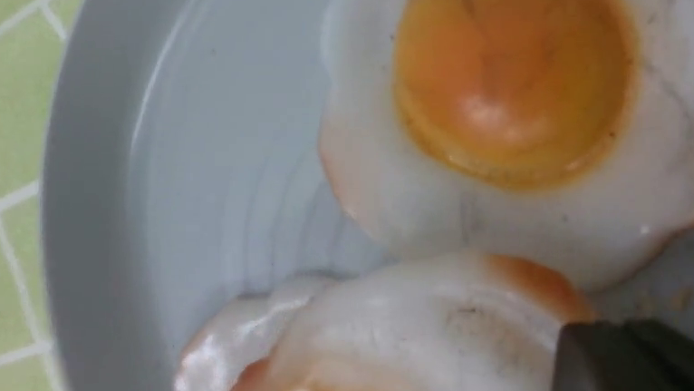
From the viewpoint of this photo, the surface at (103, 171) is 7.0in away.
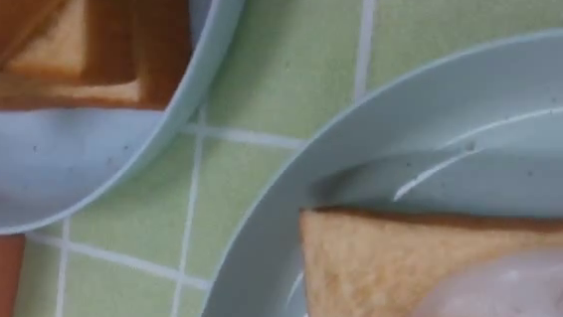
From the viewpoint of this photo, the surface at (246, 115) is 9.0in away.
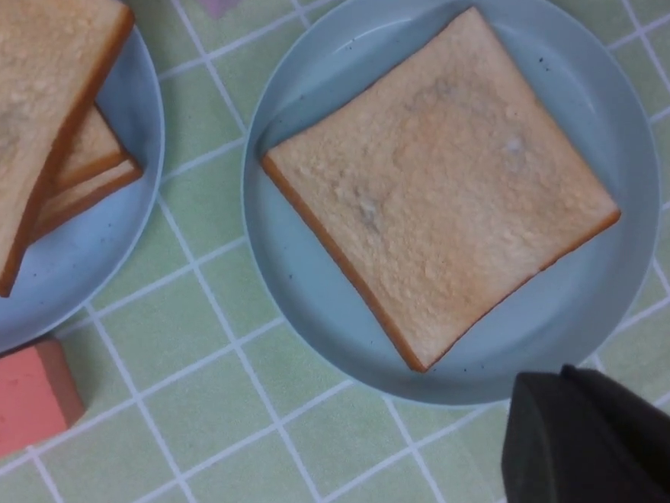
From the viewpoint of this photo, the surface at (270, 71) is 12.2in away.
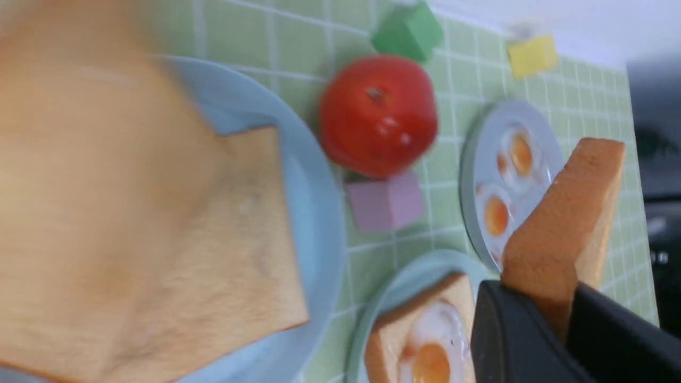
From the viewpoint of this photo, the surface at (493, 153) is 18.0in away.
